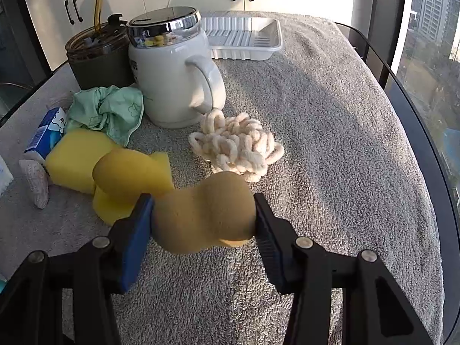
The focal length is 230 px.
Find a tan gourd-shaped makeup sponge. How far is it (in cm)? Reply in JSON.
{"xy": [206, 218], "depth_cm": 9.9}
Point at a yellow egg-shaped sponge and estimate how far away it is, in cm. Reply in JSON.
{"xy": [122, 176], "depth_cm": 14.7}
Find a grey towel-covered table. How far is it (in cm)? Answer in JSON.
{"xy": [332, 142], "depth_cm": 21.6}
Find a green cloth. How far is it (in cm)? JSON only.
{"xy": [110, 112], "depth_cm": 23.0}
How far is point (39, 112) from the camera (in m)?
0.34
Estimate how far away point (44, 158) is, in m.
0.19
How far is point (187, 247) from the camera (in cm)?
9.8
